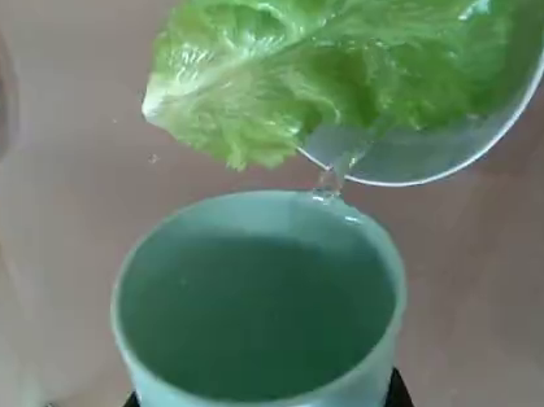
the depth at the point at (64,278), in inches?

approximately 20.4 inches

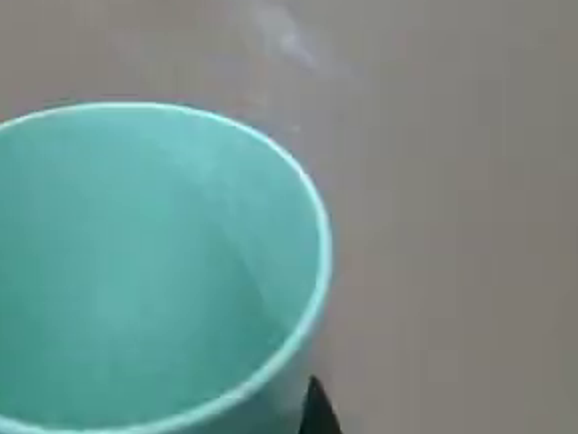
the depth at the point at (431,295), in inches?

approximately 12.2 inches

